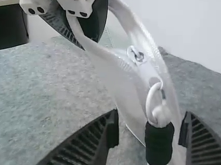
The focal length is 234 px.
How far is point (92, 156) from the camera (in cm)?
9.2
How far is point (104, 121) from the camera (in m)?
0.121
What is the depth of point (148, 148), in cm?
15.3
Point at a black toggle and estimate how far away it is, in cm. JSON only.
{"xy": [160, 144], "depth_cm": 14.7}
